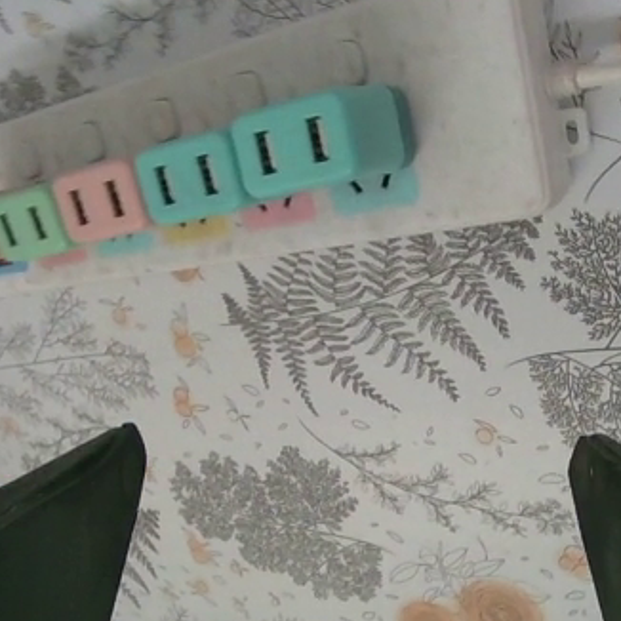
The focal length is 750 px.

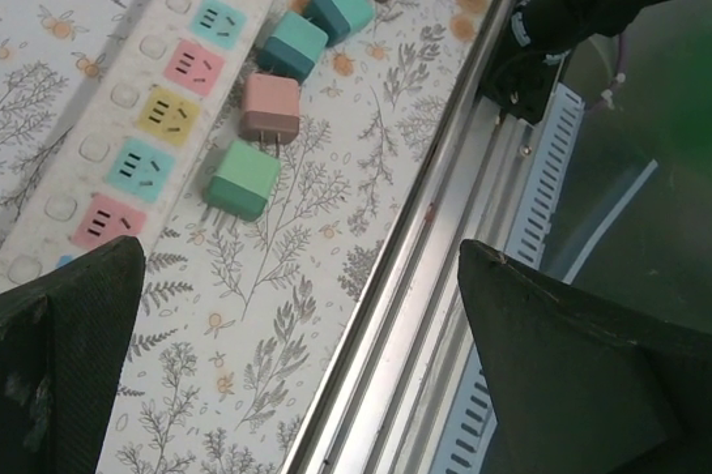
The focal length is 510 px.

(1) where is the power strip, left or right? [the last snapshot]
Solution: left
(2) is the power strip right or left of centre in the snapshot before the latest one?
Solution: right
